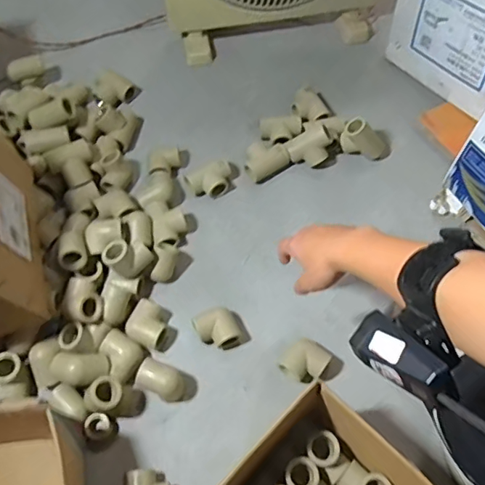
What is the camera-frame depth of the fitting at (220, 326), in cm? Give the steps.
Edges: (209, 309), (226, 348)
Physical size parallel to the image plane ≈ 5.2 cm
Size in pixels = √((226 - 209)² + (348 - 309)²) = 43 px
Focal length ≈ 490 px
Distance from the camera = focal length · physical size / size in pixels = 490 · 5.2 / 43 = 59.3 cm
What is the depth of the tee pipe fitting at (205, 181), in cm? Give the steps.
Edges: (184, 178), (231, 178)
Physical size parallel to the image plane ≈ 6.9 cm
Size in pixels = 231 - 184 = 47 px
Distance from the camera = focal length · physical size / size in pixels = 490 · 6.9 / 47 = 71.9 cm
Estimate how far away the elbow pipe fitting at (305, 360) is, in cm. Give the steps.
Edges: (317, 342), (292, 379)
Physical size parallel to the image plane ≈ 5.4 cm
Size in pixels = √((317 - 292)² + (379 - 342)²) = 45 px
Distance from the camera = focal length · physical size / size in pixels = 490 · 5.4 / 45 = 58.8 cm
